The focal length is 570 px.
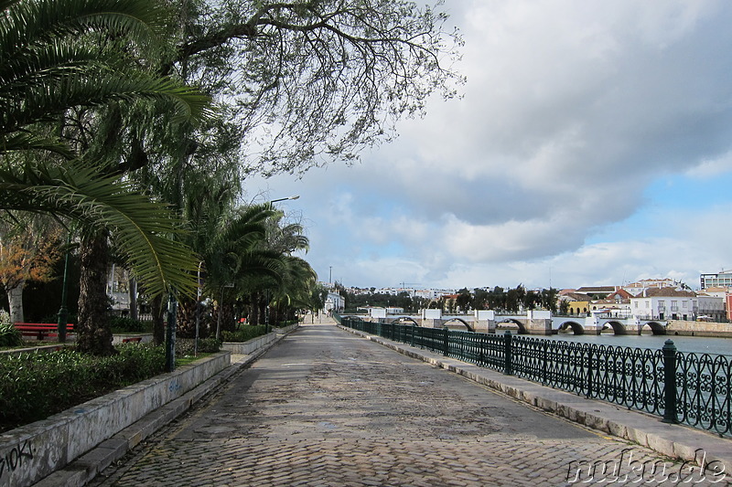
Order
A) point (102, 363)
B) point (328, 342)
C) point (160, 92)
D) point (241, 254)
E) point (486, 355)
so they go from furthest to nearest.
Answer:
point (328, 342), point (241, 254), point (486, 355), point (102, 363), point (160, 92)

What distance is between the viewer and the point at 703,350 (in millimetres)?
52969

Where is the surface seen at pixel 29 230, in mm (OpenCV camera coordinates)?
(-10221, -389, 17203)

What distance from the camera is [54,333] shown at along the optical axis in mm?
23500

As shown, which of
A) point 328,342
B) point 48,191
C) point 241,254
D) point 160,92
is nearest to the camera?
point 48,191

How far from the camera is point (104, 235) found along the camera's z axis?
9.88 meters

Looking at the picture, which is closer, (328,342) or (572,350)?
(572,350)

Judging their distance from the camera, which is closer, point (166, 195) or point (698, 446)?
point (698, 446)

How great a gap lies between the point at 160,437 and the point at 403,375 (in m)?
9.29

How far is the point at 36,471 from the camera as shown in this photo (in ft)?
15.8

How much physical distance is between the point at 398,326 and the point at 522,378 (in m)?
19.6

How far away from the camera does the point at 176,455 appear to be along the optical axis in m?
6.57

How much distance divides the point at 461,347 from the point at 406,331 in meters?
10.8

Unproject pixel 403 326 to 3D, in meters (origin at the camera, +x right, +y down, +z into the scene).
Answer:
(2.08, 4.57, 31.06)

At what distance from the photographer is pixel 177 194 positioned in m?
11.5

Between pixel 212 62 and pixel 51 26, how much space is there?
6.02m

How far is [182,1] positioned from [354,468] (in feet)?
28.3

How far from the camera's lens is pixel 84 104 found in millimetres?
5859

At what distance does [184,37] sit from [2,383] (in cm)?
733

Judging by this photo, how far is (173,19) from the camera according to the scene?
9242mm

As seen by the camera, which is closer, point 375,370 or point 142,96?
point 142,96

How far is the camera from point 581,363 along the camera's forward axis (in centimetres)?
1098

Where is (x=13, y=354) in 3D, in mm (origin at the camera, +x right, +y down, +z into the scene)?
(-9193, 2885, 14750)
